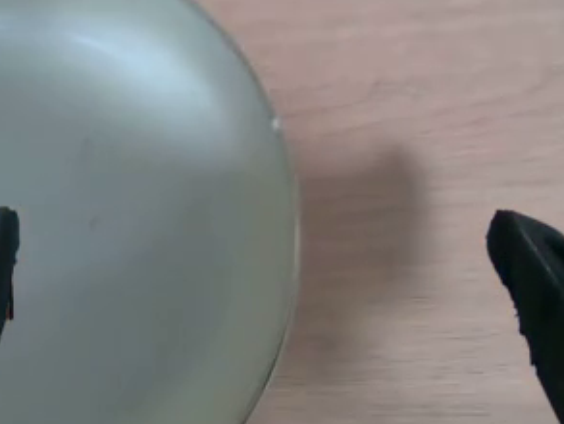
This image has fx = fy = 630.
1. Depth of the spot at (409, 116) from the viewer (cm)?
16
2. I want to know how far the spot at (299, 41) is from the camera. (in cm)
17
3. Estimate the true distance between the spot at (366, 347) and the spot at (47, 317). (in cm)
8
